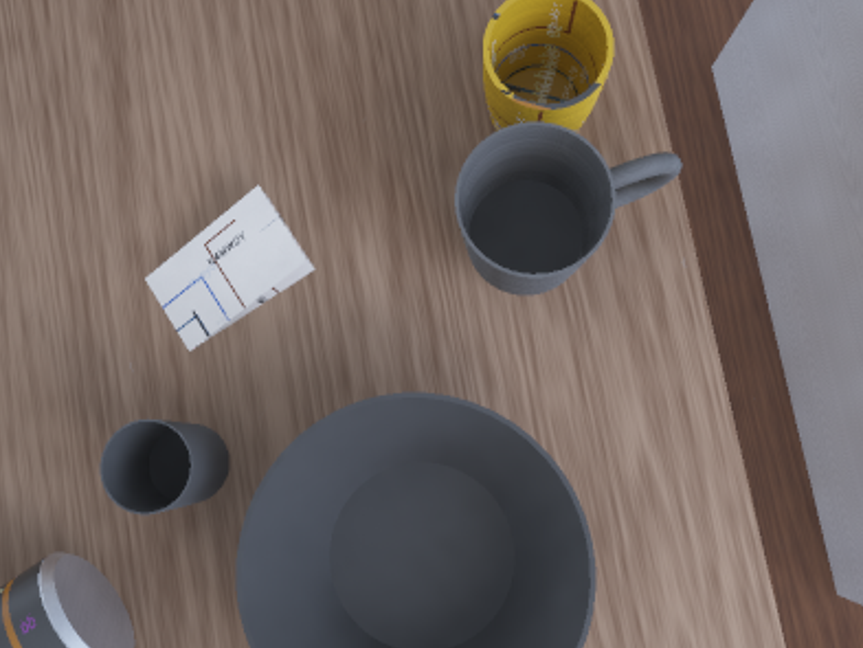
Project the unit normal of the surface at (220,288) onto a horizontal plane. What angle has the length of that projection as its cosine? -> approx. 73°
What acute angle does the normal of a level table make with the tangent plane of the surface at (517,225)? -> approx. 90°
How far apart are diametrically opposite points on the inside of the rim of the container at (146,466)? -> approx. 4.0 centimetres
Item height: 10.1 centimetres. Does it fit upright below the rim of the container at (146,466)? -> nope
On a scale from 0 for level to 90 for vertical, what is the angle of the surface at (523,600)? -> approx. 62°
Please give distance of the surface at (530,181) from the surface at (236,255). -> approx. 15.6 centimetres
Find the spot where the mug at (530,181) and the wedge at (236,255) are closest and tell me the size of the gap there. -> approx. 7.9 centimetres
